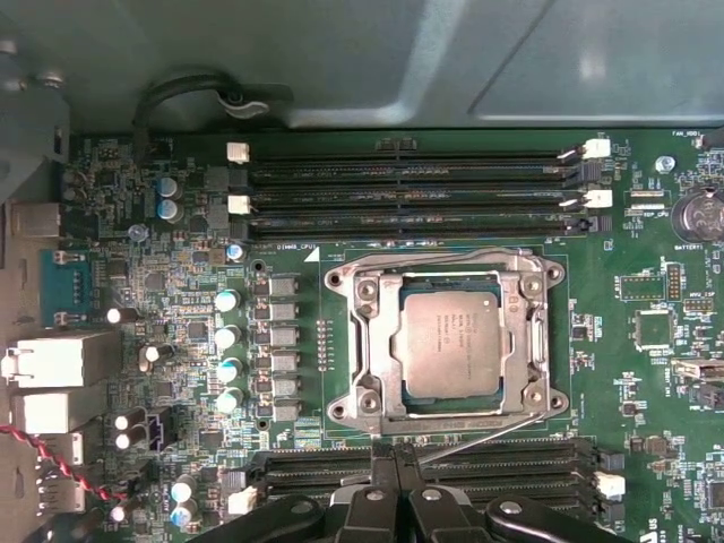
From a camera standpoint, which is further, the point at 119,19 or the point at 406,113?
the point at 406,113

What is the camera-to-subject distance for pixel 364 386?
18.5 cm

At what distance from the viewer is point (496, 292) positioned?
0.186 meters

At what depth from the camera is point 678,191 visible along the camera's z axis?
19.6 centimetres

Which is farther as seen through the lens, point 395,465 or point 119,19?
point 395,465

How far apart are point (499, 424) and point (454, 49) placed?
146 mm

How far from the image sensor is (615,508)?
175mm

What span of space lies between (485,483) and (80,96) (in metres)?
0.212

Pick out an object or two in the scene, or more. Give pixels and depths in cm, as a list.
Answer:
- cpu cover (532, 328): 18.7 cm
- thin locking lever (482, 441): 18.9 cm
- motherboard (137, 225): 18.4 cm

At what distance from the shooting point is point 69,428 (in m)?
0.159

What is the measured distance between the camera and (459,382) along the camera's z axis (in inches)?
7.19

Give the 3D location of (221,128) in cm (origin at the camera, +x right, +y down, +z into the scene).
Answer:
(-5.9, -6.2, 18.7)

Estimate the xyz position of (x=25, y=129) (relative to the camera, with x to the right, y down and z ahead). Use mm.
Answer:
(-99, -44, 130)

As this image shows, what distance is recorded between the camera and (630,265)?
0.195 metres

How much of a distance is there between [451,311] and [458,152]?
2.62 inches

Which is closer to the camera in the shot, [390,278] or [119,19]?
[119,19]

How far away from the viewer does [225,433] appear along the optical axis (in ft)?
0.613

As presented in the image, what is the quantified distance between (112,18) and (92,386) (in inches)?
5.17
